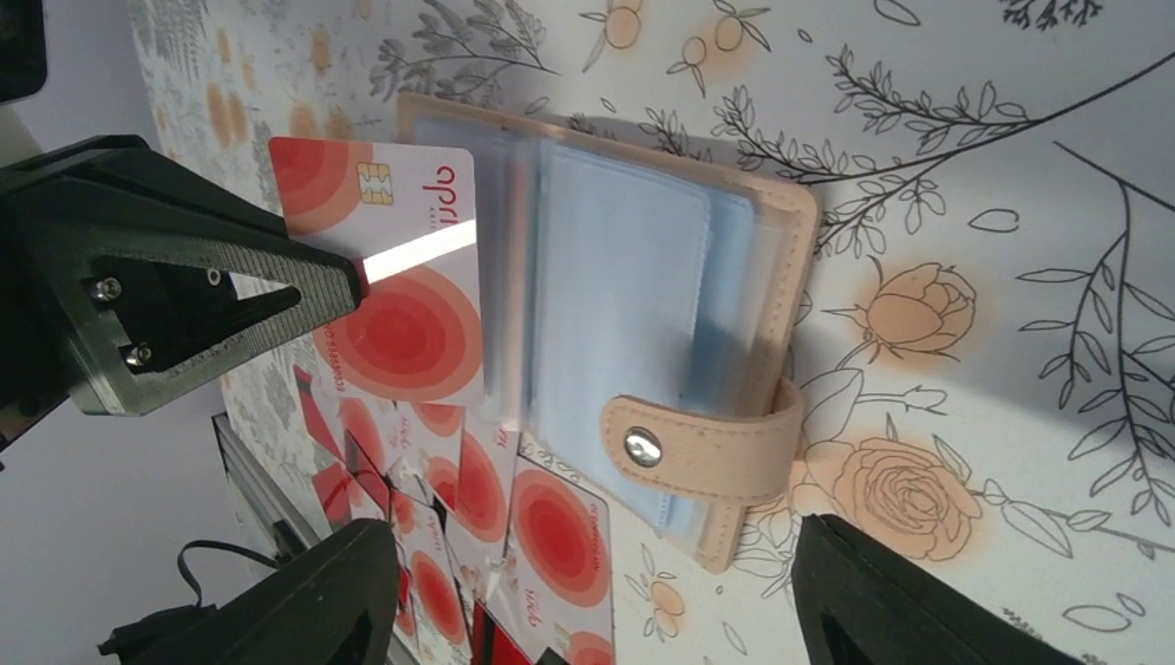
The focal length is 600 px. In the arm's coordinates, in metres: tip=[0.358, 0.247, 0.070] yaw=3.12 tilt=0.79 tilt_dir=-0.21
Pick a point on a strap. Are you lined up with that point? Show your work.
Strap: at (719, 457)
Going straight down, the gripper lands at: (743, 458)
Gap right in the image ≈ -0.004 m
Gap up in the image ≈ -0.001 m
Image right, in the arm's axes = (cos(yaw), sin(yaw)) = (cos(3.12), sin(3.12)) = (-1.000, 0.022)
Image up, in the arm's axes = (-sin(yaw), cos(yaw)) = (-0.022, -1.000)
Move = gap right · image right + gap up · image up = -0.004 · (-1.000, 0.022) + (-0.001) · (-0.022, -1.000) = (0.004, 0.001) m
Goal = tip + move = (0.358, 0.247) + (0.004, 0.001) = (0.362, 0.248) m
Length of the move = √(0.004² + 0.001²) = 0.004 m
Lined up (within 0.02 m)? 0.004 < 0.02, so yes
